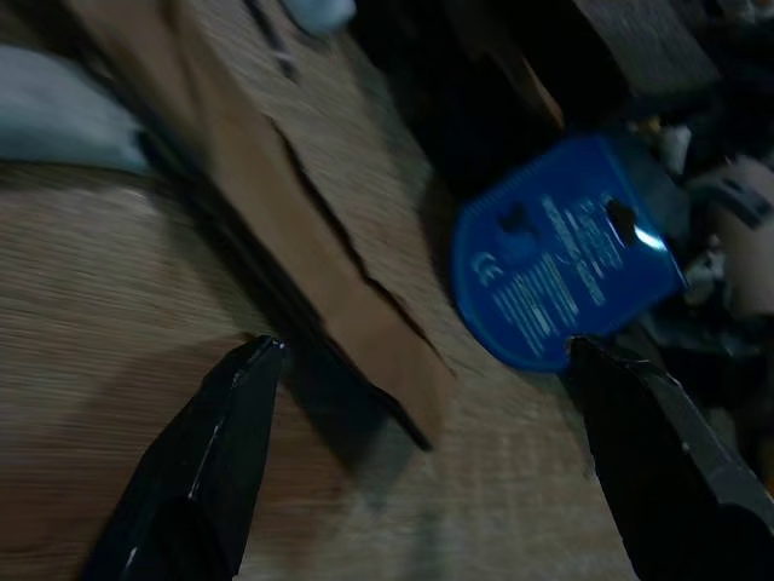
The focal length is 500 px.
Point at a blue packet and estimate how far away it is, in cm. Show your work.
Pixel: (562, 272)
Opposite edges: (518, 168), (620, 329)
Size in pixels = sqrt((620 - 518)**2 + (329 - 168)**2) = 191 px
True size ~ 6.7 cm
Depth = focal length * true size / size in pixels = 500 * 6.7 / 191 = 17.5 cm
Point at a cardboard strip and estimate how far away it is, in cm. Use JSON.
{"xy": [327, 265], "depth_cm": 11.2}
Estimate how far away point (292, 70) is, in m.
0.139
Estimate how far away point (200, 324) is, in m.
0.103
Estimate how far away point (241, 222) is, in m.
0.100
